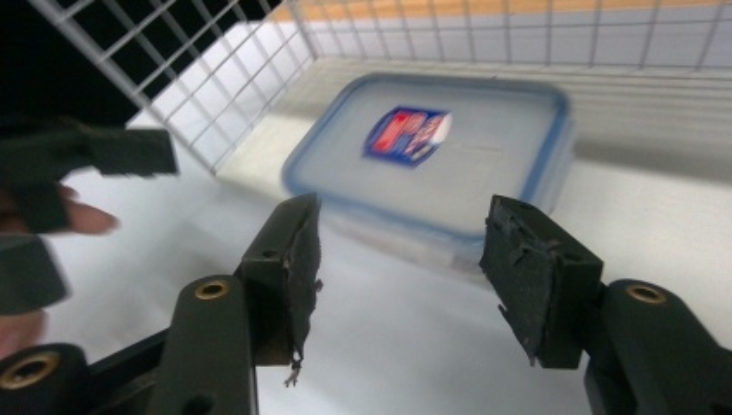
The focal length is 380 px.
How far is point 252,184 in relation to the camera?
0.282 meters

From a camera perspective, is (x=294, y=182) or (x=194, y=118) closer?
(x=294, y=182)

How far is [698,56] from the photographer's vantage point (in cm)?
21.1

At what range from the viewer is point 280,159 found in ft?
0.941

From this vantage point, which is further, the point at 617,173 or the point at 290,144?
the point at 290,144

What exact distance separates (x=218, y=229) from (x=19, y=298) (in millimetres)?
182

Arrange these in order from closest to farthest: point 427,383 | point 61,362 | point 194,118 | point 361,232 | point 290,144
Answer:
point 61,362
point 427,383
point 361,232
point 290,144
point 194,118

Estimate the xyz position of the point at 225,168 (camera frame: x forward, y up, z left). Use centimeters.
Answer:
(30.6, 3.1, 11.4)

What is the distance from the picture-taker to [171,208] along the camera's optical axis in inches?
12.65

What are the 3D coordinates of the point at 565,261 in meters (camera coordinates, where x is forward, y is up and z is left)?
(0.067, -0.010, -0.036)

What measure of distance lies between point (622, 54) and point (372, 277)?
20.7 cm

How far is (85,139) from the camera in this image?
17.8cm

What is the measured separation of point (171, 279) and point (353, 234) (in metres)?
0.141

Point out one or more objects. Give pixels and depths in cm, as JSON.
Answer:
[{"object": "container", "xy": [432, 156], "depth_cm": 16.3}]

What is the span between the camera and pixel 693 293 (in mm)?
145

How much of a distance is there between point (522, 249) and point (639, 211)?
12.9 cm

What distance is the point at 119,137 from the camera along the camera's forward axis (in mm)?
188

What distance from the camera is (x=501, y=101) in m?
0.170
